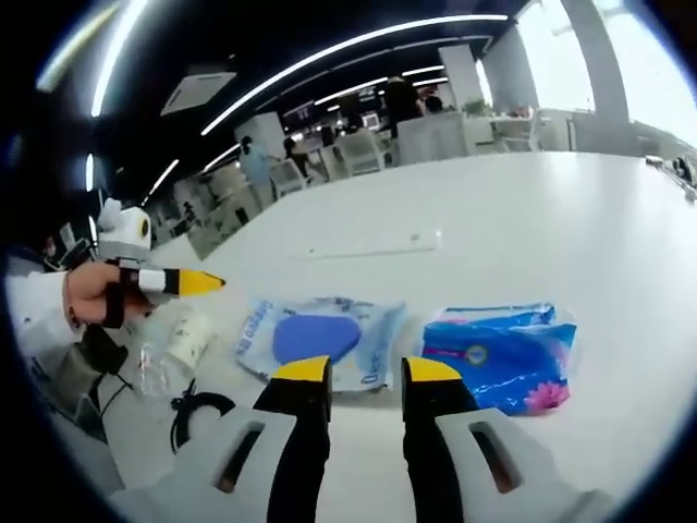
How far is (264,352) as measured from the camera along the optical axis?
238 millimetres

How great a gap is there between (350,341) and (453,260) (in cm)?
17.2

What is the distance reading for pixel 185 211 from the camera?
388.6 cm

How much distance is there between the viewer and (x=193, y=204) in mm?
4001

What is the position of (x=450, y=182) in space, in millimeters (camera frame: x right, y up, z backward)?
(232, 185, -551)

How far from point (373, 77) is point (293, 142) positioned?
9.312ft

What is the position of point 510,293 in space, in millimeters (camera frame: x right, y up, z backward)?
(161, -43, -211)

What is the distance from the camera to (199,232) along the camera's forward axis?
12.791 ft

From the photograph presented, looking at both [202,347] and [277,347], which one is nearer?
[277,347]

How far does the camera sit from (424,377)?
85 mm

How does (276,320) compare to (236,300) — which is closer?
(276,320)

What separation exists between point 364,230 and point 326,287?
16.5 cm

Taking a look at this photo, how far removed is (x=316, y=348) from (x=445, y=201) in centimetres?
39.3

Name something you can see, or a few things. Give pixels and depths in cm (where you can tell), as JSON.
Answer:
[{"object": "power strip", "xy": [370, 244], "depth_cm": 39.9}, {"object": "blue packet", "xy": [502, 354], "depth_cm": 14.4}, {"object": "oval-pad packet", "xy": [321, 338], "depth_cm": 22.8}, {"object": "coiled black cable", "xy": [202, 412]}, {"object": "crumpled clear wrapper", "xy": [174, 340]}]

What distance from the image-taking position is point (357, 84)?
13.076 ft

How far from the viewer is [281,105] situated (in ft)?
13.295

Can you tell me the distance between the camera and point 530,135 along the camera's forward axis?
1.626 metres

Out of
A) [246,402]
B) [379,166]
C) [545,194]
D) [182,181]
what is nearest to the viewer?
[246,402]
